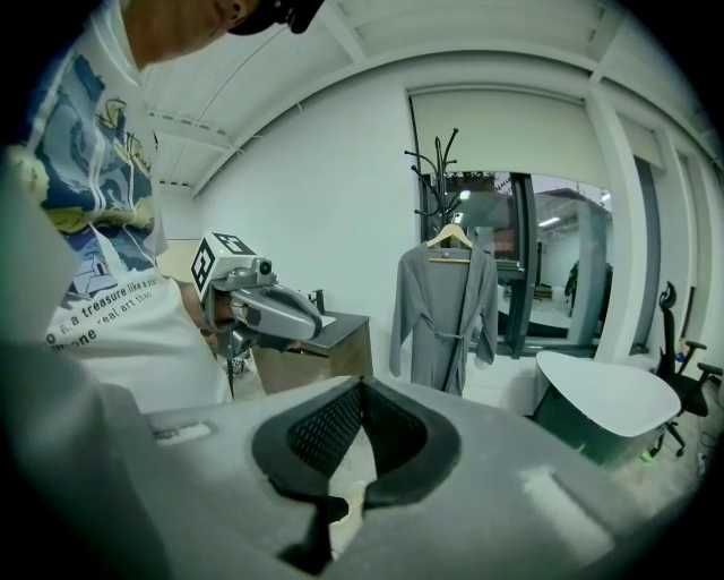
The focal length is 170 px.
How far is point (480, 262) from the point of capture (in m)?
0.633

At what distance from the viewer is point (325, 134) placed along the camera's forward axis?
1084 millimetres

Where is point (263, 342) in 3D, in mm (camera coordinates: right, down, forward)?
(-141, 75, 214)

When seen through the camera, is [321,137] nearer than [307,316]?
No

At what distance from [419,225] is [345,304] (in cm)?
70.9

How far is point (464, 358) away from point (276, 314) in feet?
2.765

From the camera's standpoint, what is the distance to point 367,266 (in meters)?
1.081

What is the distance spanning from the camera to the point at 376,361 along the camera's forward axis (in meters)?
1.155

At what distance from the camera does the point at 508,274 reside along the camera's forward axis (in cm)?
94.5

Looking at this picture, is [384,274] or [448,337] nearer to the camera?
[448,337]

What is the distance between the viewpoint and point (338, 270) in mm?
1162

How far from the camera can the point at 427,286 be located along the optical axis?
0.673 m

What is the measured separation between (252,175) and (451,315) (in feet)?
7.366

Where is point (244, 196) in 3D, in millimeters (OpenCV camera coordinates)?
(-1330, -1038, 1552)

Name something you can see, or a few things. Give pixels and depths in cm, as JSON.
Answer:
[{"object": "black coat rack", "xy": [439, 168], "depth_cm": 63.9}, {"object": "robe", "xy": [445, 315], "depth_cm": 70.0}]

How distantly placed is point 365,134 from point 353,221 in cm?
66.2

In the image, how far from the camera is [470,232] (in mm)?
1025

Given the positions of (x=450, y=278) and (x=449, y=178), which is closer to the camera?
(x=450, y=278)
